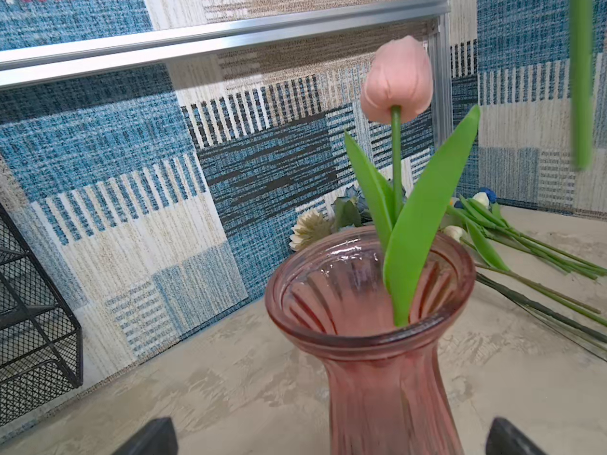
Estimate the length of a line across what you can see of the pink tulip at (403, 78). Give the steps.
Actual size ≈ 3.4 cm
Opposite edges: (364, 81), (432, 77)
Size in the image = √((432 - 364)² + (81 - 77)²) = 68 px
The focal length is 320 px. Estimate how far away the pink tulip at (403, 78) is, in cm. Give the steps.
Distance from the camera = focal length × actual size / size in the image = 320 × 3.4 / 68 = 16.0 cm
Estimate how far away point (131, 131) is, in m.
0.44
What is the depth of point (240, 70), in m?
0.50
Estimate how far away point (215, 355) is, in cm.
45.8
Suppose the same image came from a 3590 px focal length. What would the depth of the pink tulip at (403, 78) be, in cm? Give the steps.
Distance from the camera = focal length × actual size / size in the image = 3590 × 3.4 / 68 = 179.5 cm
